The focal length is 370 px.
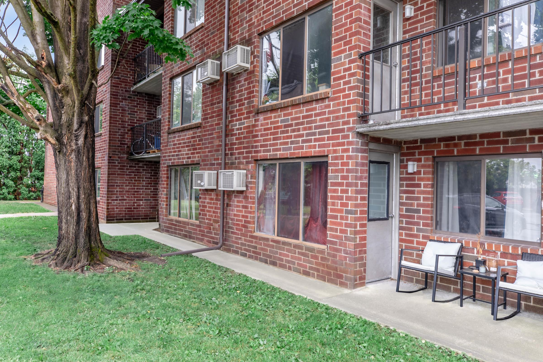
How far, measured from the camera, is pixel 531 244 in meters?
4.60

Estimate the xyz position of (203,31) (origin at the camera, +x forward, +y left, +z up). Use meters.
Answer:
(9.38, 1.72, 3.81)

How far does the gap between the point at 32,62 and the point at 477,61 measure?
7.03 metres

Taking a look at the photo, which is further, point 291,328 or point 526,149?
point 526,149

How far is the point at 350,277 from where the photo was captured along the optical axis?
214 inches

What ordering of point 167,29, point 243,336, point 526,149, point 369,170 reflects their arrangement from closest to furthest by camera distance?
1. point 243,336
2. point 526,149
3. point 369,170
4. point 167,29

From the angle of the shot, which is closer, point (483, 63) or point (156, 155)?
point (483, 63)

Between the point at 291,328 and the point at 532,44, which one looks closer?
the point at 291,328

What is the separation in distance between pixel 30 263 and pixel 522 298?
297 inches

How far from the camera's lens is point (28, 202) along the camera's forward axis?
22.6 meters

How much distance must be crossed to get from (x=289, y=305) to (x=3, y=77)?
20.7ft

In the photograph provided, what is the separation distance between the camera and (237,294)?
5000 mm

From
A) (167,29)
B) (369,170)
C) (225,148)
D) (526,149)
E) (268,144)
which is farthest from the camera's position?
(167,29)

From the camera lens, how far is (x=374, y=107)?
588 centimetres

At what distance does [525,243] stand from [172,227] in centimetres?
852

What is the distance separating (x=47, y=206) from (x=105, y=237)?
12.4 meters

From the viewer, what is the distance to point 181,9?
422 inches

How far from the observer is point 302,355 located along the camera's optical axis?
329 centimetres

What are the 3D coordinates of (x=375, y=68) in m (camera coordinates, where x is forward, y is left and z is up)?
(5.90, -1.67, 1.81)

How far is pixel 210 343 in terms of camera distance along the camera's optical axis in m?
3.49

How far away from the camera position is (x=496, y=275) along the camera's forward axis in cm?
424

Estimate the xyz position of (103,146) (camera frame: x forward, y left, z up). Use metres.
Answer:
(13.70, 6.25, 1.30)

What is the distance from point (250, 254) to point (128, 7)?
16.7 ft
